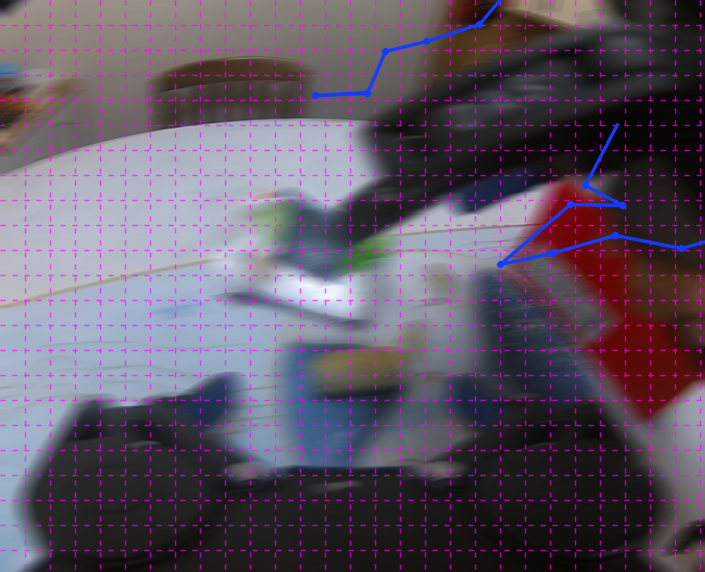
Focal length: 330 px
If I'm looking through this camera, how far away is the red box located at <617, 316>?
197 mm.
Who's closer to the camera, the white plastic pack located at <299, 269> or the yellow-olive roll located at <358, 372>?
The yellow-olive roll.
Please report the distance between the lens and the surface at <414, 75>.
1075 mm.
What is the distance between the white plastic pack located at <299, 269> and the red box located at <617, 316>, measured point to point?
249 mm.
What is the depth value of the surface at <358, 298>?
201 mm.
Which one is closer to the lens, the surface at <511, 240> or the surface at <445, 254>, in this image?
The surface at <445, 254>.
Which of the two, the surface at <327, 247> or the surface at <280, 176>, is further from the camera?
The surface at <280, 176>.
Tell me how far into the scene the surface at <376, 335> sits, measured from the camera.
210 mm.
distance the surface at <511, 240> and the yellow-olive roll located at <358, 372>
256 mm.
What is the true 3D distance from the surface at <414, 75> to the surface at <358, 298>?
1288 mm.
